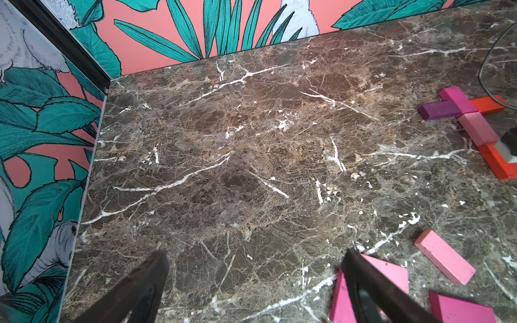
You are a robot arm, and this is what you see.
To be level with the pink block located at (342,312), the gripper must still advance 2.3 in.
To bring the tool in line with the pink block located at (342,312), nudge it right.
In the eye-in-hand camera, the up/down gap between the gripper's aim and the pink block located at (342,312) is 7.2 in down.
